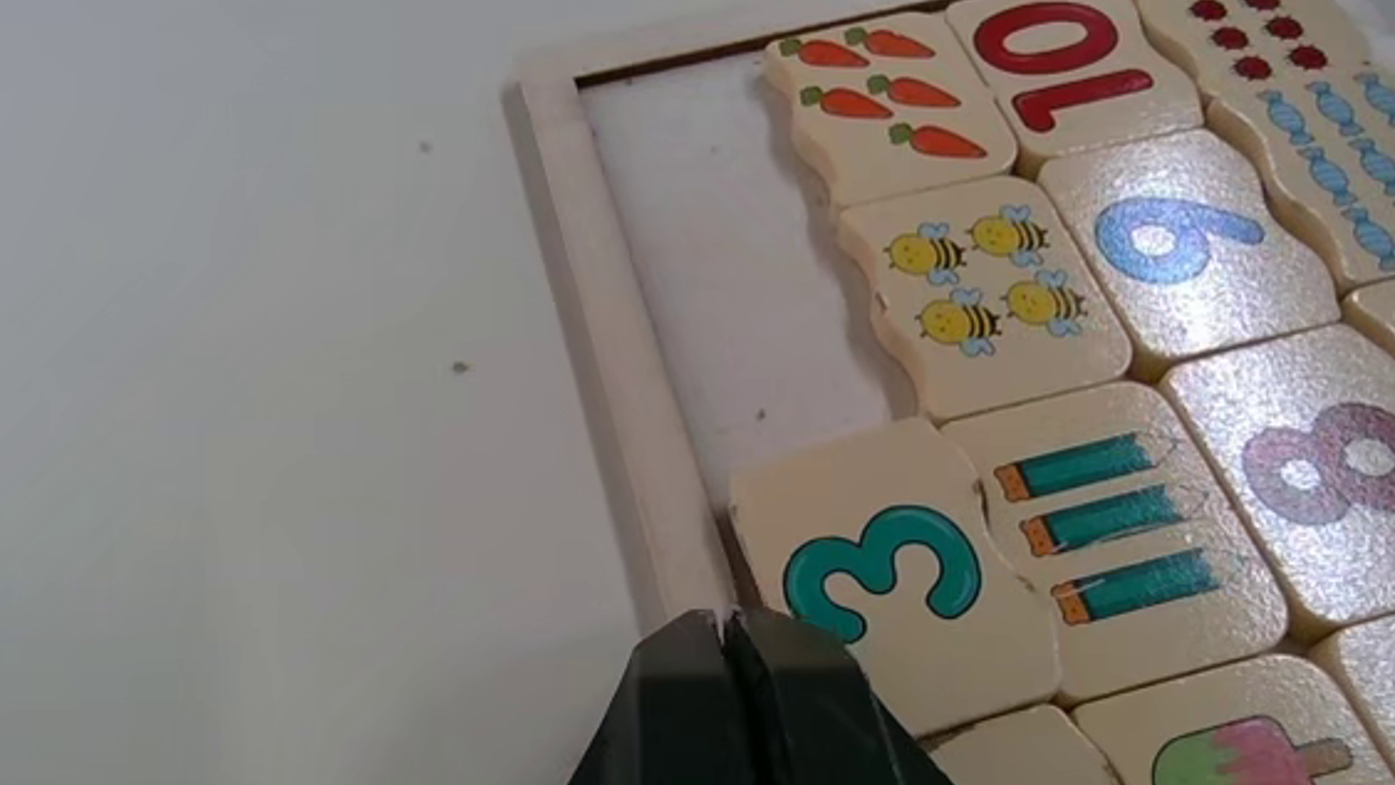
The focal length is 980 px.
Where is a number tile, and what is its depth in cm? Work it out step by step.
Location: (865, 538)
Edges: (820, 449), (971, 720)
Span in the image = √((971 − 820)² + (720 − 449)²) = 310 px
True span ≈ 3.5 cm
Depth = focal length × true span ÷ span in the image = 980 × 3.5 ÷ 310 = 11.1 cm
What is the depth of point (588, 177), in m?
0.141
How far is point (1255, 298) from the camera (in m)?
0.121
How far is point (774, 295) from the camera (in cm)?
12.9
